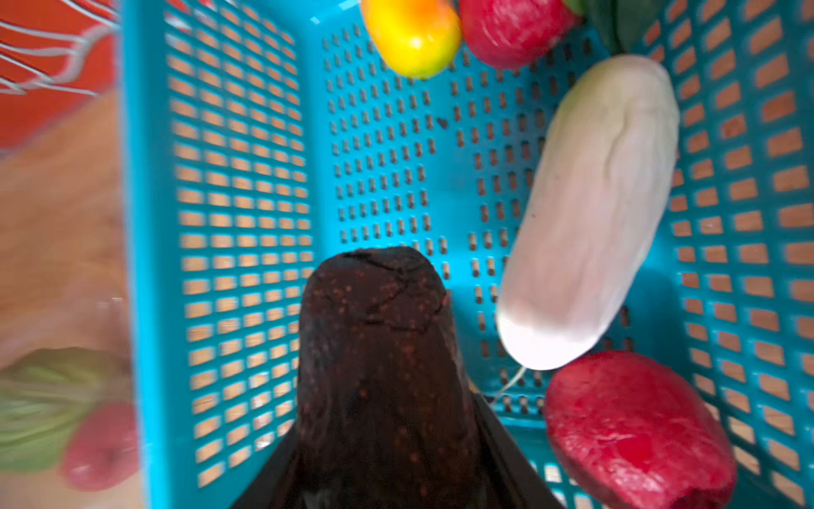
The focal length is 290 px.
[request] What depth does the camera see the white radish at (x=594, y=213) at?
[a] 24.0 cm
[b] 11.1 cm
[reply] [b]
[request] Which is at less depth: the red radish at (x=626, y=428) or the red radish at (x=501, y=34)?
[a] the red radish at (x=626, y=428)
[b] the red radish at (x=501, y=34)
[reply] [a]
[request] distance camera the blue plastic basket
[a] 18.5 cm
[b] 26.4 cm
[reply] [a]
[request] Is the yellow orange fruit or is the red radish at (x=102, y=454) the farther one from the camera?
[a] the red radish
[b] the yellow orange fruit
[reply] [a]
